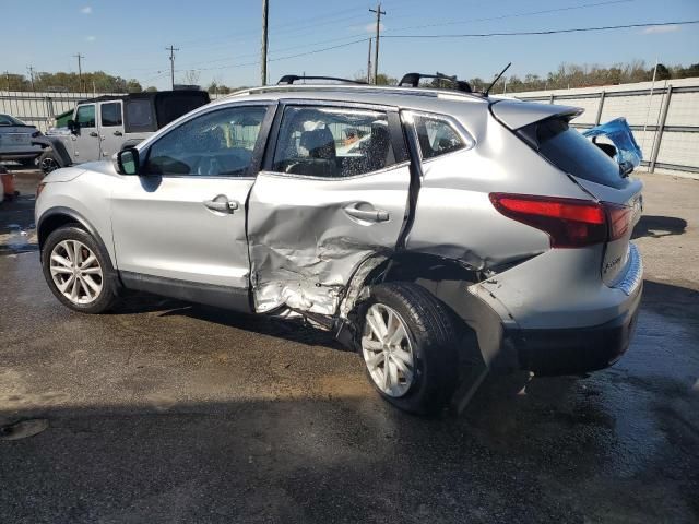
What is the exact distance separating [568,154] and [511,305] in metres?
0.90

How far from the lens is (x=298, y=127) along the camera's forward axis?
352cm

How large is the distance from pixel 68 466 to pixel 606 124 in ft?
29.4

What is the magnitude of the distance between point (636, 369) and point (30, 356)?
4.28 m

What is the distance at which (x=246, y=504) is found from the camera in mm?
2387

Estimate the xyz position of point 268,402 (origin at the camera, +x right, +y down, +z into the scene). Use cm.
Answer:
(-49, 85, 327)

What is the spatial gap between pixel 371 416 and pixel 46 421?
181 centimetres

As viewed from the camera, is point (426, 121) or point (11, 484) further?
point (426, 121)

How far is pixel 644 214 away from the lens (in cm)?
1016

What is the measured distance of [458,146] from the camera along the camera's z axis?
293cm

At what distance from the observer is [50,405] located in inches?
124

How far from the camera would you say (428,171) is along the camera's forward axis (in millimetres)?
2973

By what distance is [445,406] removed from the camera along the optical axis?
3.01 metres

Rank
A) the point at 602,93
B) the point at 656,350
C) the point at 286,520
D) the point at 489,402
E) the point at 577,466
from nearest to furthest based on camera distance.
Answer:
the point at 286,520 < the point at 577,466 < the point at 489,402 < the point at 656,350 < the point at 602,93

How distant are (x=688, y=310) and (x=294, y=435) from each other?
408 centimetres

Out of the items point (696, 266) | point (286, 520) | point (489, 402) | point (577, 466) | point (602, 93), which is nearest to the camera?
point (286, 520)

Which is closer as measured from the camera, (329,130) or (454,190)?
(454,190)

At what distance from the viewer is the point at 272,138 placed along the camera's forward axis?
11.7 ft

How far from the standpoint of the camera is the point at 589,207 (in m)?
2.64

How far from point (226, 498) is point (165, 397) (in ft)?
3.50

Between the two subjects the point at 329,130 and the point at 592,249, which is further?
the point at 329,130

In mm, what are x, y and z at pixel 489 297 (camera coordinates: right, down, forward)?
(731, 185, 2826)

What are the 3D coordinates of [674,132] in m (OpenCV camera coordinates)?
(9.73, -3.87, 16.25)
